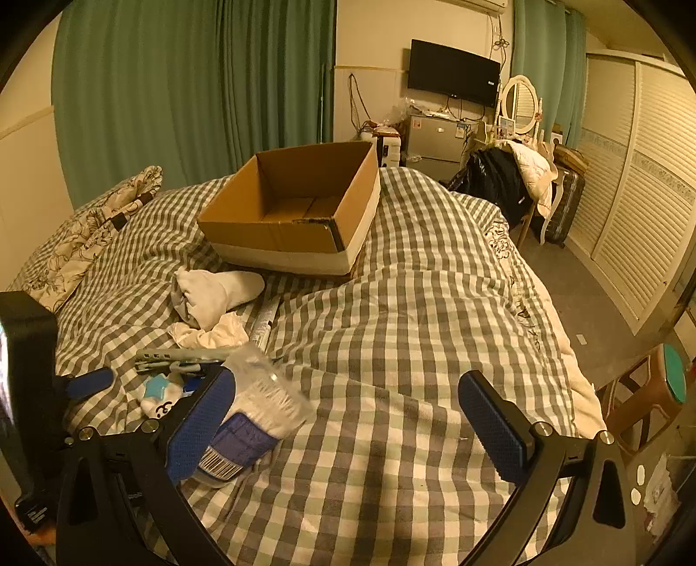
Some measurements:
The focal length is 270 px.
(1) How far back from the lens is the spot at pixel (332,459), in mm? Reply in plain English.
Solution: In this image, the depth of the spot at pixel (332,459) is roughly 128 mm.
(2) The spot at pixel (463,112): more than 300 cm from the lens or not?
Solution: no
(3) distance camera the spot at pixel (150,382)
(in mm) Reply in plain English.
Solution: The spot at pixel (150,382) has a depth from the camera of 177 mm.
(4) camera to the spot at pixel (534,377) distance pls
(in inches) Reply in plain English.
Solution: The depth of the spot at pixel (534,377) is 6.7 in.
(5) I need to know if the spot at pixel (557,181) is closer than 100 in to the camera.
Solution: yes
